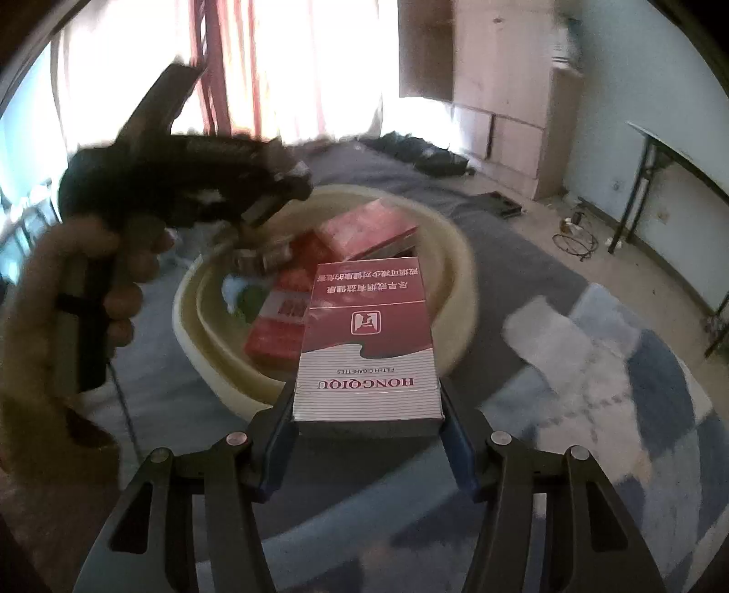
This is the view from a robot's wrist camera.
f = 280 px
depth reading for the wooden cabinet at (510, 101) (cm):
110.9
estimated 3D distance, the wooden cabinet at (510, 101) to pixel (557, 160) (cm):
47.0
farther object (pixel (434, 82) | pixel (557, 160)):
pixel (434, 82)
